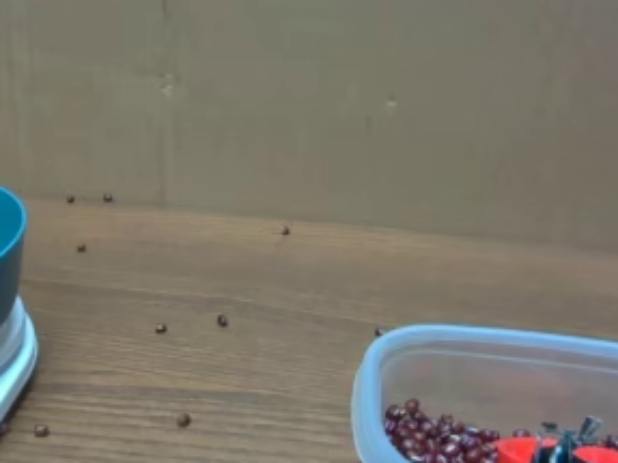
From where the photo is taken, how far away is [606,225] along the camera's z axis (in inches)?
24.60

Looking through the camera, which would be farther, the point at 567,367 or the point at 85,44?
the point at 85,44

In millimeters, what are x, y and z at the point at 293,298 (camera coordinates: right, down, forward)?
(-13, 48, 514)

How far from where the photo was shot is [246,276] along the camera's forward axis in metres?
0.539

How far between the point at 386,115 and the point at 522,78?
0.105 meters

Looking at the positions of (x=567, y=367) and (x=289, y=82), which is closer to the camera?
(x=567, y=367)

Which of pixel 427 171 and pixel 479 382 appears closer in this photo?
pixel 479 382

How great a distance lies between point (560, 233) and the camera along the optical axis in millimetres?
631

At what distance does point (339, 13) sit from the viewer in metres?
0.570

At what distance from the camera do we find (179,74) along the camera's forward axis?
0.597 metres

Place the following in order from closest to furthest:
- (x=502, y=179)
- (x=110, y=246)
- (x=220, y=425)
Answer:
(x=220, y=425) < (x=110, y=246) < (x=502, y=179)

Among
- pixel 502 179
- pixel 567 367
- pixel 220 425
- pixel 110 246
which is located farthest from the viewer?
pixel 502 179

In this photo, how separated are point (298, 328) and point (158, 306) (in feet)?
0.327

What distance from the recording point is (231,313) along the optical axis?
0.488m

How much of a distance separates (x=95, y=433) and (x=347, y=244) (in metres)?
0.299

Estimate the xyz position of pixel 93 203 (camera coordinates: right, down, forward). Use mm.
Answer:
(-206, -27, 645)

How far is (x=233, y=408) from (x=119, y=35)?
1.157 feet

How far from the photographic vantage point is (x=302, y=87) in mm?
595

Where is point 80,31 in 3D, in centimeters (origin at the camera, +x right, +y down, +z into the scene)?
(-20.0, -17.6, 58.7)

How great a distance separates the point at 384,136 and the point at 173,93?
18.5 centimetres

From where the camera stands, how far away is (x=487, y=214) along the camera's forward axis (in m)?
0.628

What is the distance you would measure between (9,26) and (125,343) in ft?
1.087

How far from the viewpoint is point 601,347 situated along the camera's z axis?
0.350m
